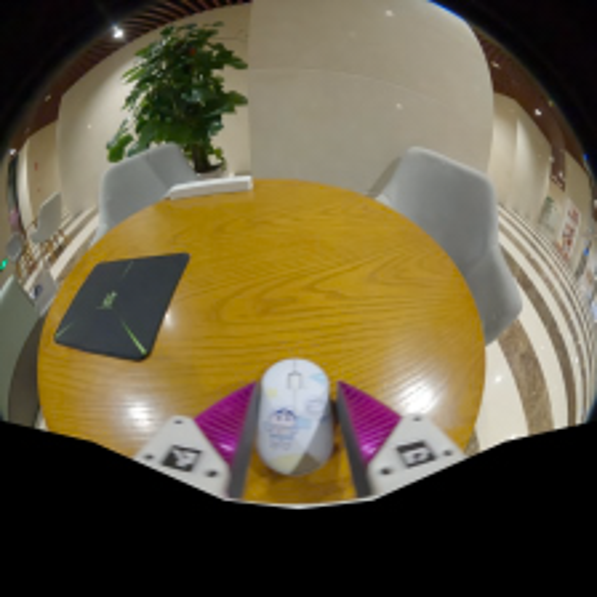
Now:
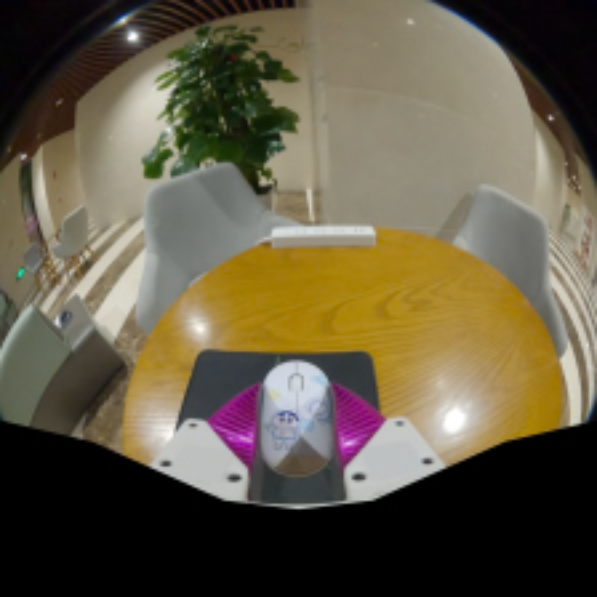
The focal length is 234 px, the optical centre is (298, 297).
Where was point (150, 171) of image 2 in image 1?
[113, 156]
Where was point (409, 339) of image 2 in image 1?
[229, 248]
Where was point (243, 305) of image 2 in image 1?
[131, 238]
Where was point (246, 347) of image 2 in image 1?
[119, 261]
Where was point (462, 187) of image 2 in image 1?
[391, 152]
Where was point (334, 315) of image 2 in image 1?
[181, 236]
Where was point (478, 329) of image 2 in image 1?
[317, 243]
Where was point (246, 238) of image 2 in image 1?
hidden
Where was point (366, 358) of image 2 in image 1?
[185, 259]
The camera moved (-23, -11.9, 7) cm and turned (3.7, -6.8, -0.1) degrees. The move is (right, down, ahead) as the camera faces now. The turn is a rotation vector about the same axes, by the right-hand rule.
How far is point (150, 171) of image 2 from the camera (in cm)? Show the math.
In image 1: (113, 156)
Lens distortion: too large to triangulate
Estimated depth ≈ 118.9 cm
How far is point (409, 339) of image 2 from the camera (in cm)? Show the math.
In image 1: (229, 248)
Lens distortion: too large to triangulate
Estimated depth ≈ 31.2 cm
